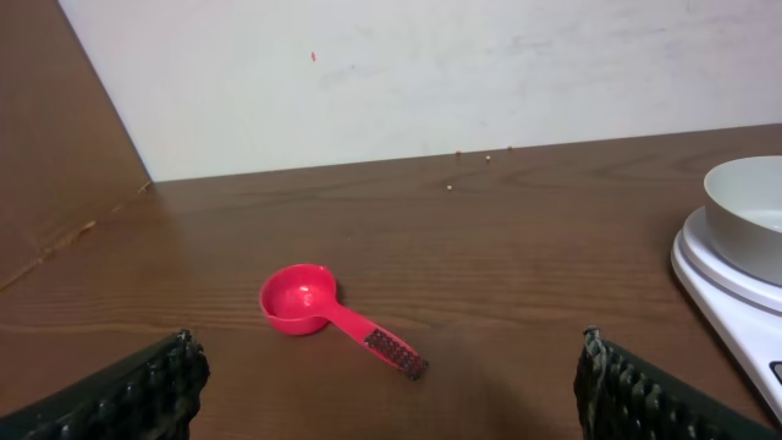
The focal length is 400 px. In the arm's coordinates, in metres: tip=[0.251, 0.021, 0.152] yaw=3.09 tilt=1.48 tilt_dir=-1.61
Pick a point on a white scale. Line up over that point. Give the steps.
White scale: at (737, 300)
Where the gripper would land: below the image
Gap right in the image: about 0.213 m
Gap up in the image: about 0.135 m
Image right, in the arm's axes = (cos(yaw), sin(yaw)) = (cos(3.09), sin(3.09)) = (-0.999, 0.052)
Image up, in the arm's axes = (-sin(yaw), cos(yaw)) = (-0.052, -0.999)
Move = gap right * image right + gap up * image up = 0.213 * (-0.999, 0.052) + 0.135 * (-0.052, -0.999) = (-0.220, -0.124) m
Goal = tip + move = (0.251, 0.021) + (-0.220, -0.124) = (0.031, -0.103) m
Distance to move = sqrt((-0.220)^2 + (-0.124)^2) = 0.253 m
Lined up before moving (within 0.02 m)? 0.253 >= 0.02, so no
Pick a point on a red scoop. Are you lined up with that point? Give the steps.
Red scoop: at (297, 300)
Where the gripper would land: below the image
Gap right in the image: about -0.112 m
Gap up in the image: about 0.205 m
Image right, in the arm's axes = (cos(yaw), sin(yaw)) = (cos(3.09), sin(3.09)) = (-0.999, 0.052)
Image up, in the arm's axes = (-sin(yaw), cos(yaw)) = (-0.052, -0.999)
Move = gap right * image right + gap up * image up = -0.112 * (-0.999, 0.052) + 0.205 * (-0.052, -0.999) = (0.101, -0.211) m
Goal = tip + move = (0.251, 0.021) + (0.101, -0.211) = (0.352, -0.190) m
Distance to move = sqrt(0.101^2 + (-0.211)^2) = 0.234 m
Lined up (within 0.02 m)? 0.234 >= 0.02, so no
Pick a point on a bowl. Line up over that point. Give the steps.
Bowl: at (742, 183)
Where the gripper would land: below the image
Gap right in the image: about 0.258 m
Gap up in the image: about 0.211 m
Image right, in the arm's axes = (cos(yaw), sin(yaw)) = (cos(3.09), sin(3.09)) = (-0.999, 0.052)
Image up, in the arm's axes = (-sin(yaw), cos(yaw)) = (-0.052, -0.999)
Move = gap right * image right + gap up * image up = 0.258 * (-0.999, 0.052) + 0.211 * (-0.052, -0.999) = (-0.269, -0.197) m
Goal = tip + move = (0.251, 0.021) + (-0.269, -0.197) = (-0.018, -0.176) m
Distance to move = sqrt((-0.269)^2 + (-0.197)^2) = 0.333 m
Lined up before moving (within 0.02 m)? 0.333 >= 0.02, so no
